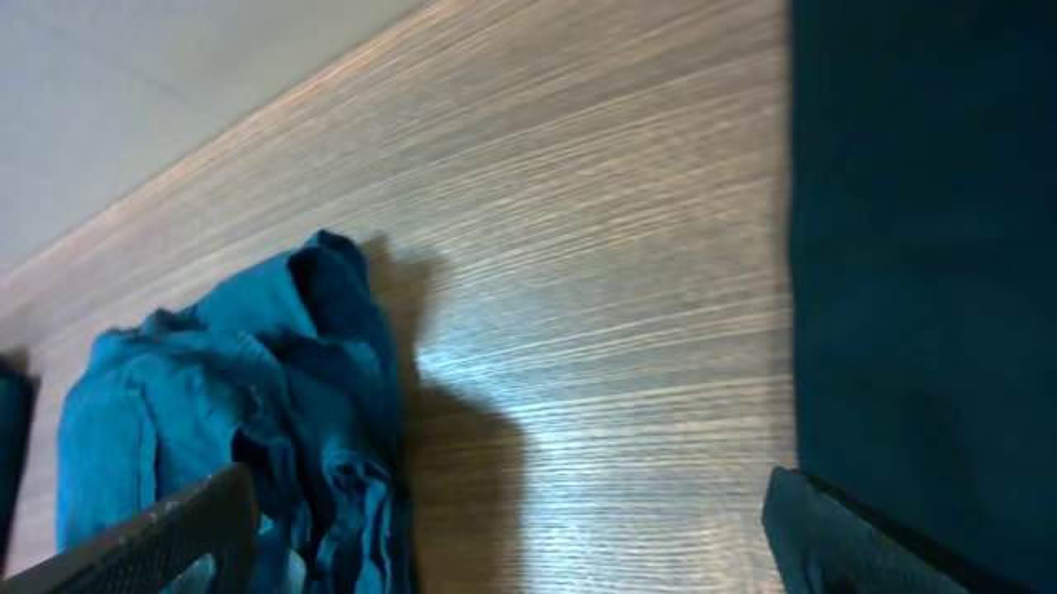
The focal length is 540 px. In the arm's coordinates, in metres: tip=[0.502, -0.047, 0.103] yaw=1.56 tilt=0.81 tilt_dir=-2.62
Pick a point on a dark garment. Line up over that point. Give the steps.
Dark garment: pixel (248, 378)
Spot straight below the gripper: (670, 461)
Gap right in the picture ~ -0.171 m
Gap up in the picture ~ 0.030 m
Picture right, in the arm's axes = (cos(yaw), sin(yaw)) = (cos(1.56), sin(1.56)) = (0.011, 1.000)
Picture up, in the arm's axes = (-sin(yaw), cos(yaw)) = (-1.000, 0.011)
Move = gap right * picture right + gap up * picture up = -0.171 * (0.011, 1.000) + 0.030 * (-1.000, 0.011) = (-0.032, -0.171) m
Goal = tip + move = (0.502, -0.047) + (-0.032, -0.171) = (0.470, -0.218) m
Length of the move = sqrt((-0.032)**2 + (-0.171)**2) = 0.174 m
Lined up before moving (within 0.02 m)? 0.174 >= 0.02, so no
